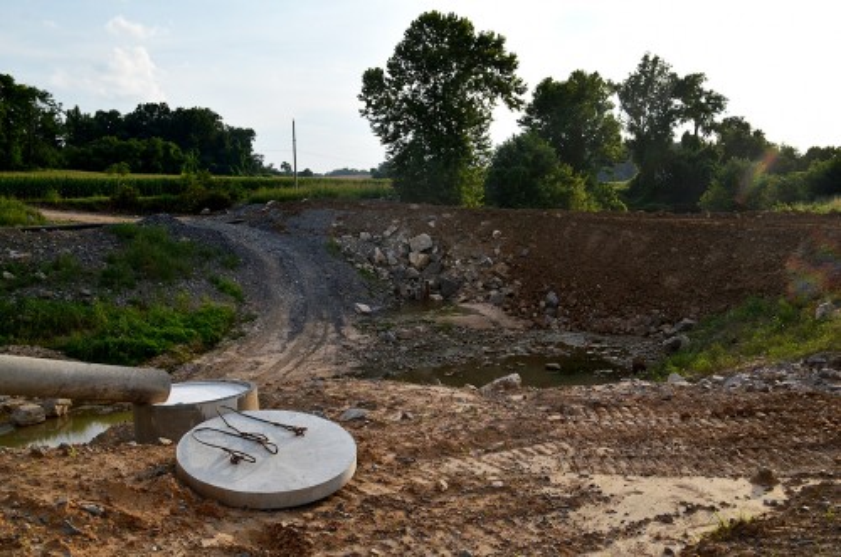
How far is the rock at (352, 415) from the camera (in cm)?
917.6
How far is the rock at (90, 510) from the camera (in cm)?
561.3
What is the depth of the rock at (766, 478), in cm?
673.0
